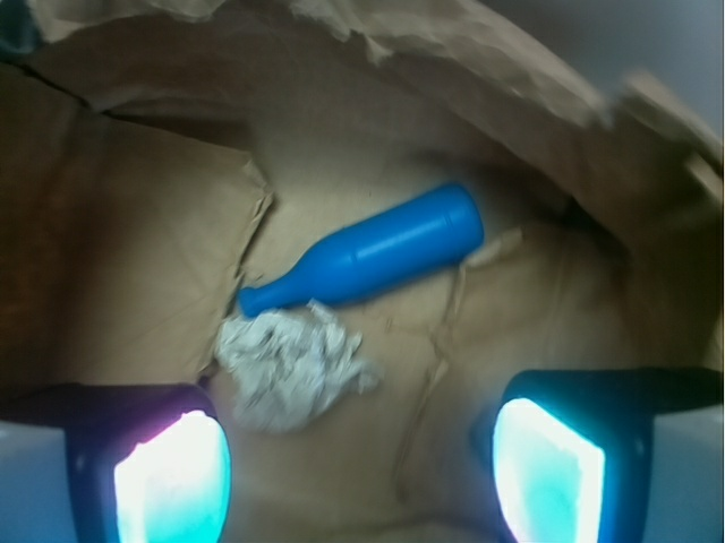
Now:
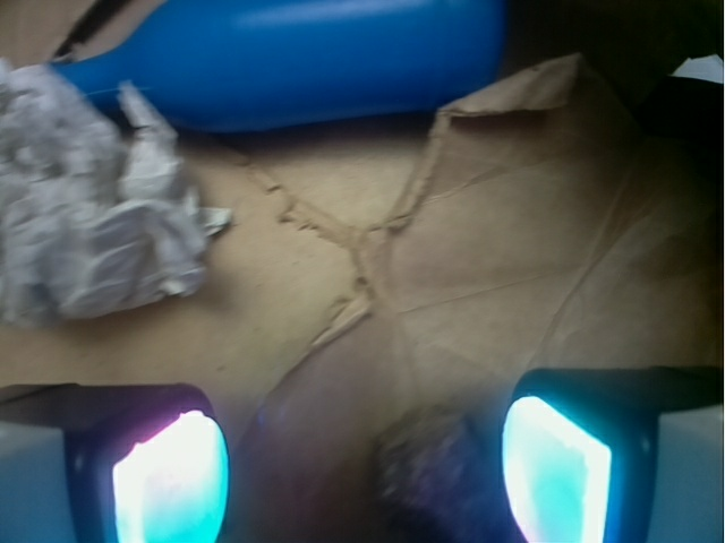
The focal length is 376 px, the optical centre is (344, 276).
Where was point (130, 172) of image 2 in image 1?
[328, 344]
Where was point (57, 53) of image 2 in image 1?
[235, 275]
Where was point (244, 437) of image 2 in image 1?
[401, 449]
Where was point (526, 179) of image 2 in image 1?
[510, 277]
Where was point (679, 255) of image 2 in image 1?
[600, 295]
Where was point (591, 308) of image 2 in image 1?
[563, 331]
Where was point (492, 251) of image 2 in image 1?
[502, 318]
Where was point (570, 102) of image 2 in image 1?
[522, 233]
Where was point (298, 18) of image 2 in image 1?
[384, 251]
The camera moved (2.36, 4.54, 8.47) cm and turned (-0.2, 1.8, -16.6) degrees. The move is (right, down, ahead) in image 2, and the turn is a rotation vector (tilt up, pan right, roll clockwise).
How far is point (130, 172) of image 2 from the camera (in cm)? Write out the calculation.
Match in image 1: (328, 344)
Lens distortion: small
Without the rotation = (328, 344) rotated by (0.2, -1.8, 16.6) degrees = (298, 334)
Shift in x = 298 - 130 = 168 px
Pixels from centre = 298 - 344 = -46 px
Depth = (focal length * move right - pixels from centre * move ahead) / shift = (376 * 2.36 - (-46) * 8.47) / 168 = (887.36 - (-389.62)) / 168 = 1276.98 / 168 = 7.6 cm
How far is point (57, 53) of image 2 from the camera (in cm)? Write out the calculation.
Match in image 1: (235, 275)
Lens distortion: too large to triangulate
Depth by eye: about 9.5 cm
